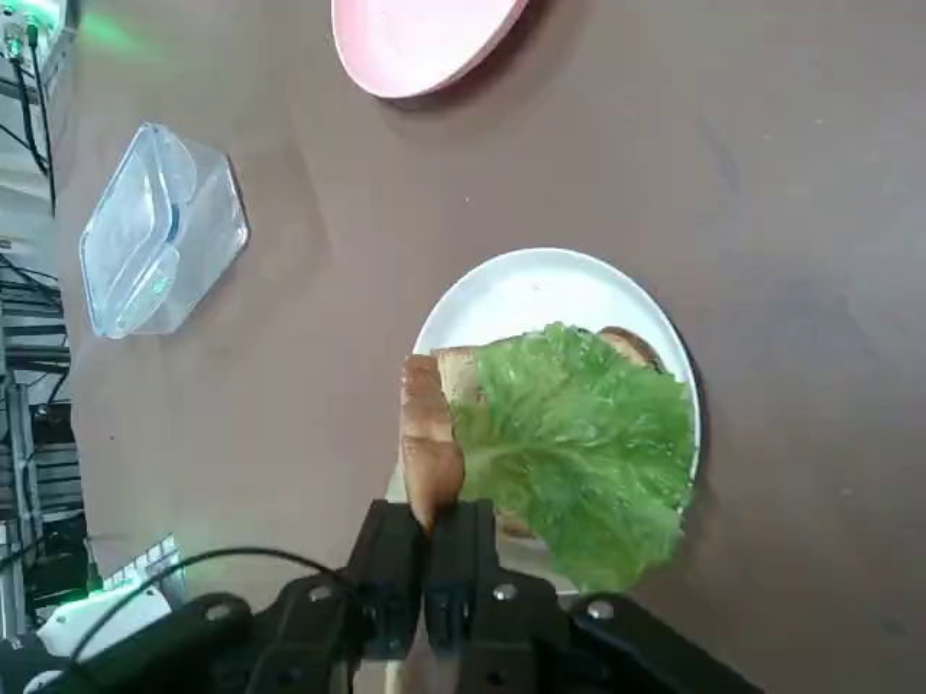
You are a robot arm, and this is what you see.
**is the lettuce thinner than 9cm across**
No.

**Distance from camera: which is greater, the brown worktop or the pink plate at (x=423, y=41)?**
The pink plate.

